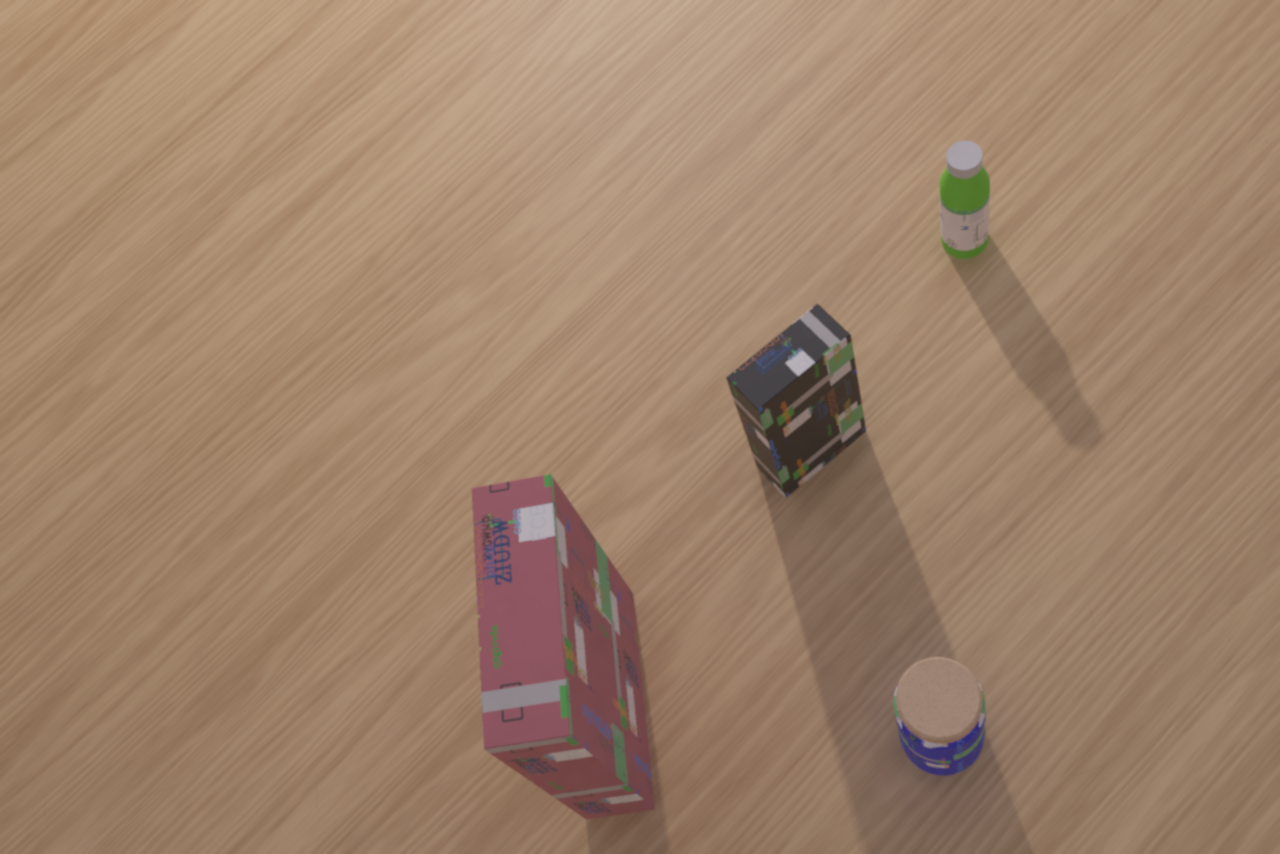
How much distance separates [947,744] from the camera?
39.85 inches

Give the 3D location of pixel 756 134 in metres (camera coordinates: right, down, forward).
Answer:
(0.118, -0.297, 1.408)

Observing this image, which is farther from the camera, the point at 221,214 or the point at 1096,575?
the point at 221,214

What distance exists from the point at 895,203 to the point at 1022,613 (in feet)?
1.39

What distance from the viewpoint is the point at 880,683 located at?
1.15 meters

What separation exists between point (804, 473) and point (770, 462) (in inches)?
2.21

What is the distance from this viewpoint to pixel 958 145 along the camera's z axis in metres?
1.19

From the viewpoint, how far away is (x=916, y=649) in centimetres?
115.4

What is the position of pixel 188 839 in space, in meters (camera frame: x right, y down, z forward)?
(-0.396, 0.362, 1.219)

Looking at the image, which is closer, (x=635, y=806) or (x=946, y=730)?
(x=946, y=730)

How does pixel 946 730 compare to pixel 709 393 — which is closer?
pixel 946 730

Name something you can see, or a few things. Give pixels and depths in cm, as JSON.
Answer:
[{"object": "bottle", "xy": [964, 201], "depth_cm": 121.5}]

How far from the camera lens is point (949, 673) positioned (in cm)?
101.6

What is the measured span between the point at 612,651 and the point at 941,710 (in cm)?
25.5

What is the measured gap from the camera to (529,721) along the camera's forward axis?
911mm

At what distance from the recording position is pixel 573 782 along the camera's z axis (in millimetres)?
1024

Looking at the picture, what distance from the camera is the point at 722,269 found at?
1.35m

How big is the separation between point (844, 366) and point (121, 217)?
87.4 cm
